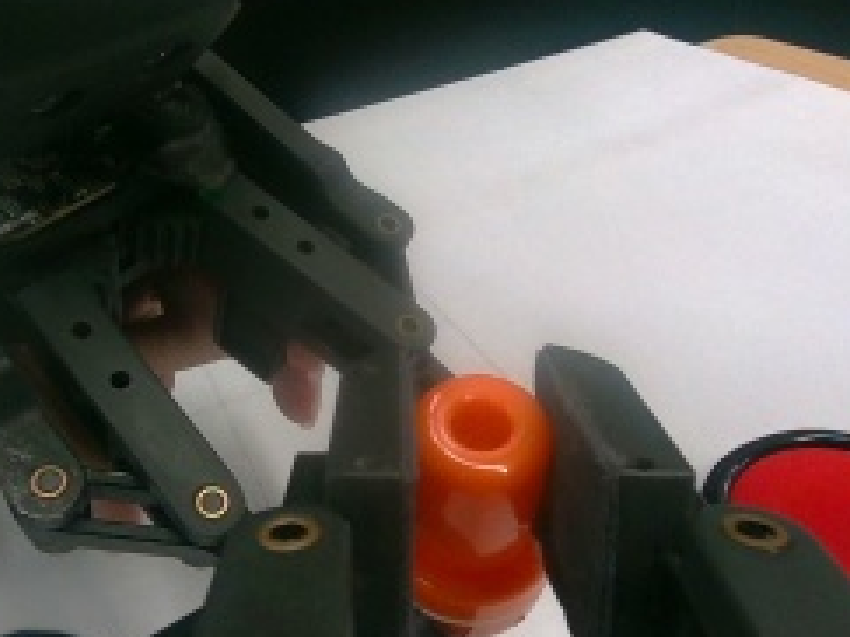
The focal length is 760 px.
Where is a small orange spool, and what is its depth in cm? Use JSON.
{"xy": [477, 421], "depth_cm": 9.7}
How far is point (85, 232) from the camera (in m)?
0.123
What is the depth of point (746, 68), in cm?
47.4
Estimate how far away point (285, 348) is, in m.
0.157
